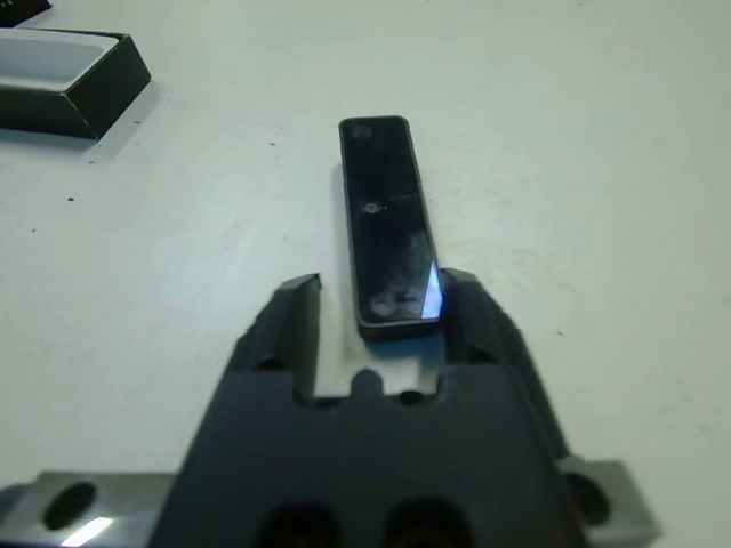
From where this photo was taken, how far away is point (671, 87) (millimetres)? Answer: ~176 mm
Distance of point (569, 43) from the lens (millimetres)? Answer: ~191 mm
what is distance of point (11, 434) to the camera
Measure in millimetres. Answer: ~92 mm
how far away is point (508, 283) from the camera in this shot
Measure in millimetres. Answer: ~120 mm
